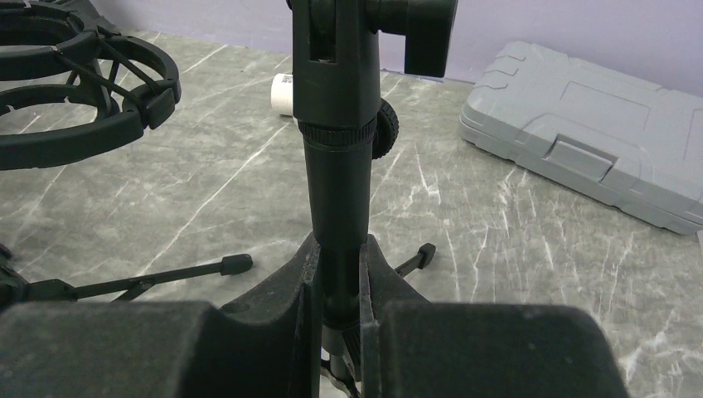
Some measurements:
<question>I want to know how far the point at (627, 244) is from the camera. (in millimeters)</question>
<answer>273 mm</answer>
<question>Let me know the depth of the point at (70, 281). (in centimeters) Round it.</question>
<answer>26 cm</answer>
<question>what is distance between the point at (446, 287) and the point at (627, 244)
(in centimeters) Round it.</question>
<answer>15 cm</answer>
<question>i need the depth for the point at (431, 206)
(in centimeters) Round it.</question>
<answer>29 cm</answer>
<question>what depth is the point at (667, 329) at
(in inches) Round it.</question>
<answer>9 in</answer>
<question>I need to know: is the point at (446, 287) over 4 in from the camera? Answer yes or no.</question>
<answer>Yes</answer>
